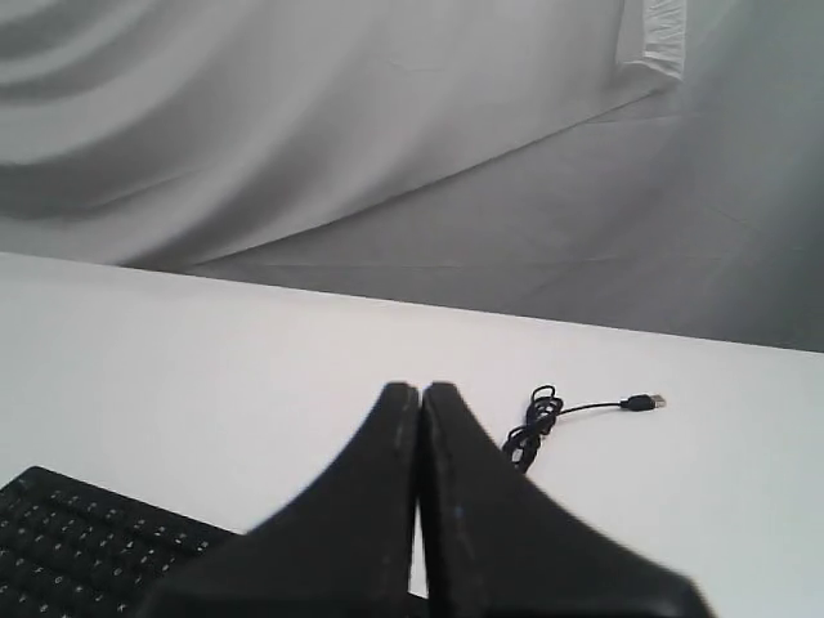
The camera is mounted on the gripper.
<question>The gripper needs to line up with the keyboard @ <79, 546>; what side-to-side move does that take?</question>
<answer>220 millimeters left.</answer>
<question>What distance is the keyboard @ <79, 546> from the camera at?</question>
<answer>~427 millimeters.</answer>
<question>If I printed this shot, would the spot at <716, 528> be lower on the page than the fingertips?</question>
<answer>Yes.</answer>
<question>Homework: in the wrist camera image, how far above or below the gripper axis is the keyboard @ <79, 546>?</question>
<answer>239 millimeters down.</answer>
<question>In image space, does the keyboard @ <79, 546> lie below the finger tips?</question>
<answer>Yes.</answer>
